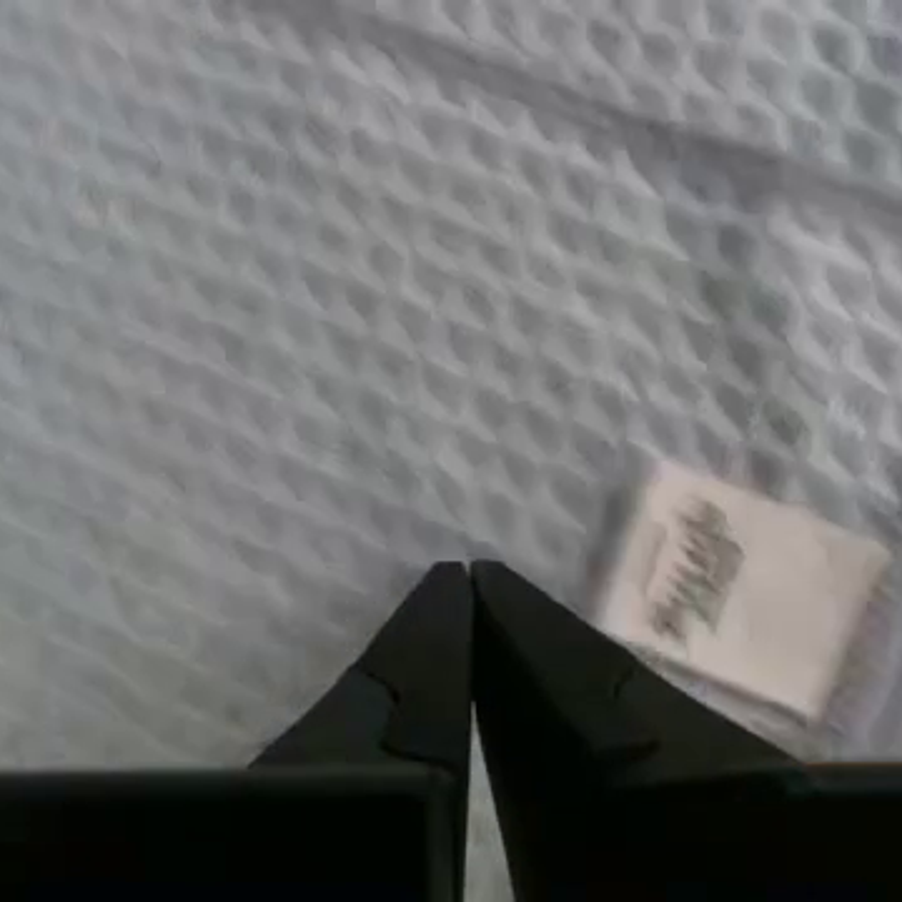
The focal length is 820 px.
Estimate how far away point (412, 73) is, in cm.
12.5
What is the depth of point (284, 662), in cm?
12.4
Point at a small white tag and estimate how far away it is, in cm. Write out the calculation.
Location: (740, 587)
Endpoints: (625, 542), (850, 632)
Size in the image = √((850 - 625)² + (632 - 542)²) = 242 px
Physical size ≈ 3.3 cm
Distance = focal length · physical size / size in the image = 820 · 3.3 / 242 = 11.2 cm
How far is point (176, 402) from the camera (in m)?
0.13
